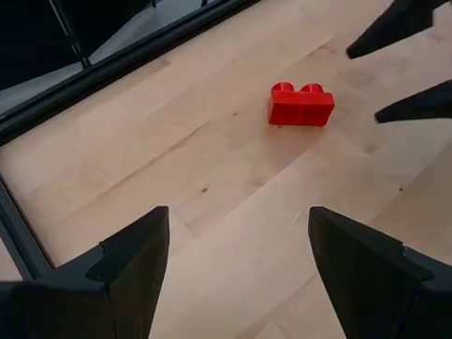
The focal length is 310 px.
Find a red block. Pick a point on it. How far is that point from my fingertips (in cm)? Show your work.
Where the fingertips would meet: pixel (239, 226), depth: about 11.0 cm
Red block: pixel (300, 104), depth: about 31.5 cm
Forward = object depth - fingertip depth = 31.5 - 11.0 = 20.5 cm
Right of the fingertips: about 8.2 cm
Down from the fingertips: about -9.0 cm
Straight-line distance = sqrt(forward^2 + right^2 + down^2) = sqrt(20.5^2 + 8.2^2 + (-9.0)^2) = 23.8 cm
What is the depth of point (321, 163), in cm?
32.2
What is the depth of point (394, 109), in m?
0.237
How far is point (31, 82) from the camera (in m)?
1.377
